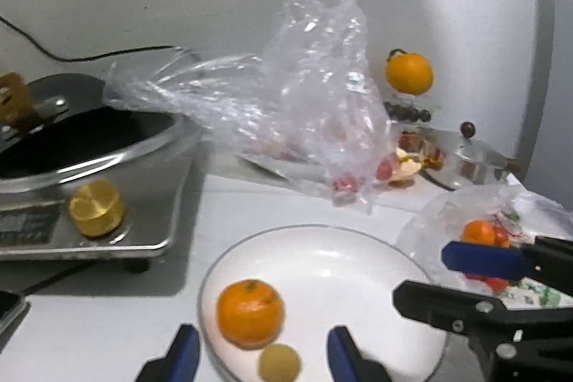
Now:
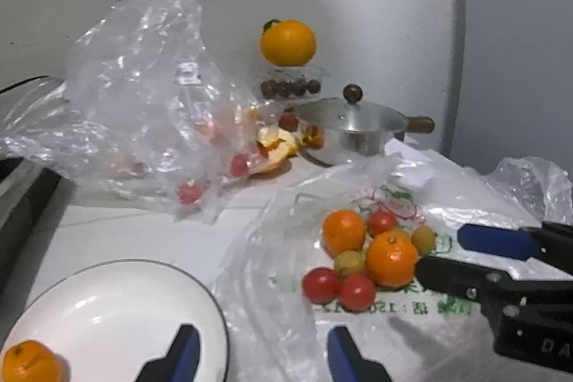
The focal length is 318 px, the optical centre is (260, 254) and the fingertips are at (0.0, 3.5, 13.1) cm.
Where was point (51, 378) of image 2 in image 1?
[272, 322]
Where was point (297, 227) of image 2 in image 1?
[447, 228]
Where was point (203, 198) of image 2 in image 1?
[360, 192]
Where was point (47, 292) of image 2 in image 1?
[246, 241]
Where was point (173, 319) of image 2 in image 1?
[388, 287]
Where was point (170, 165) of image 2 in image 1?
[336, 156]
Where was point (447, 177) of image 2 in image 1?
[545, 209]
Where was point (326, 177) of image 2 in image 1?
[460, 192]
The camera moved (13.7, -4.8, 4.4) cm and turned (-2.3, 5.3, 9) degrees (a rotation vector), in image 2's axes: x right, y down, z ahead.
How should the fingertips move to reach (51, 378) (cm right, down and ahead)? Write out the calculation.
Same point in image 1: (272, 322)
Lens distortion: too large to triangulate
Depth ≈ 16.2 cm
Right of the camera ≈ -13.5 cm
Down from the camera ≈ 8.0 cm
Offset = (right, down, depth) - fingertips = (-13.5, 8.0, 16.2) - (0.0, 3.5, 13.1) = (-13.5, 4.5, 3.1) cm
Between the fingers? no
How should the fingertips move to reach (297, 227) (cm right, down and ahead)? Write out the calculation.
Same point in image 1: (447, 228)
Lens distortion: too large to triangulate
Depth ≈ 27.5 cm
Right of the camera = (x - centre x) * depth / focal length = (297 - 260) * 27.5 / 318 = 3.2 cm
Down from the camera = (y - centre y) * depth / focal length = (227 - 254) * 27.5 / 318 = -2.3 cm
Offset = (right, down, depth) - fingertips = (3.2, -2.3, 27.5) - (0.0, 3.5, 13.1) = (3.2, -5.8, 14.4) cm
Between the fingers? no
